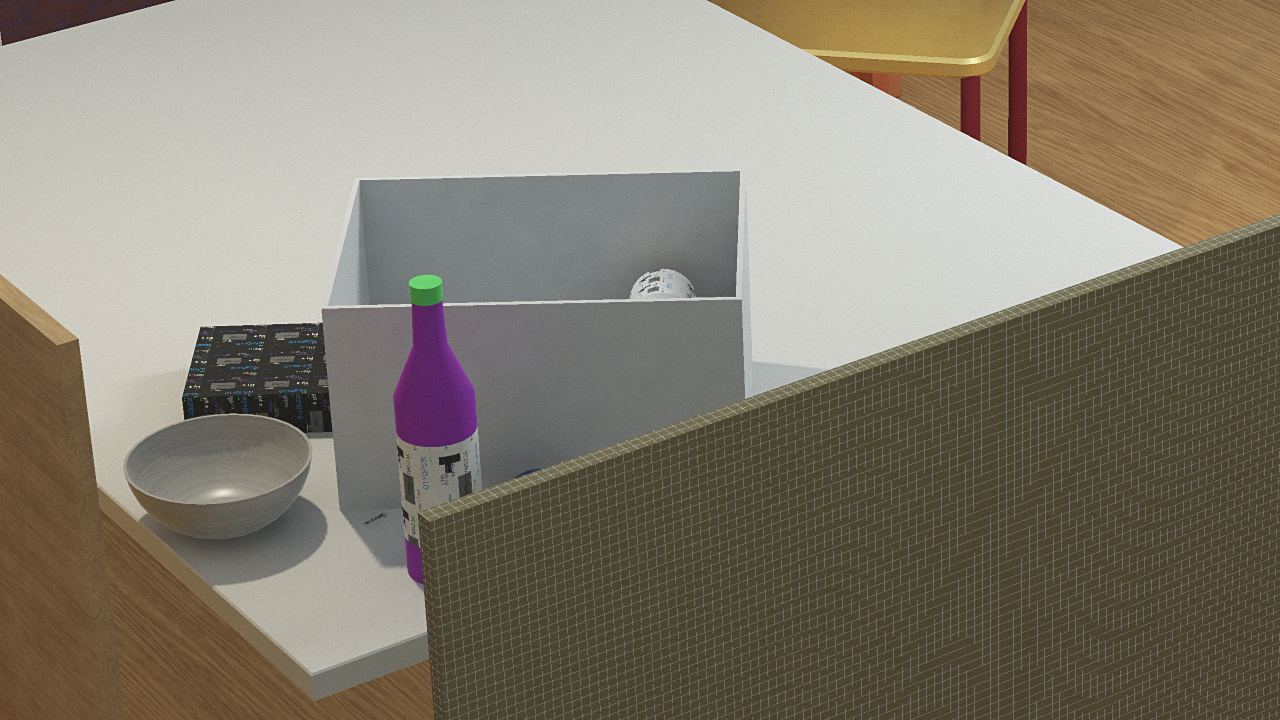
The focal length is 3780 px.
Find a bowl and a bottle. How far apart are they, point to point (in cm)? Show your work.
Bowl: at (219, 473), depth ≈ 373.4 cm
Bottle: at (433, 419), depth ≈ 347.0 cm
Offset in the image plane ≈ 23.3 cm
Depth offset = 373.4 - 347.0 = 26.4 cm
Distance = sqrt(offset in the image plane^2 + depth offset^2) = sqrt(23.3^2 + 26.4^2) = 35.2 cm
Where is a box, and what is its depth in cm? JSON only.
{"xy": [261, 374], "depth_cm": 385.9}
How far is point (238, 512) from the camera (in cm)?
358.7
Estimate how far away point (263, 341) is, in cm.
392.6
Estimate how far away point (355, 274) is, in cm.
380.7
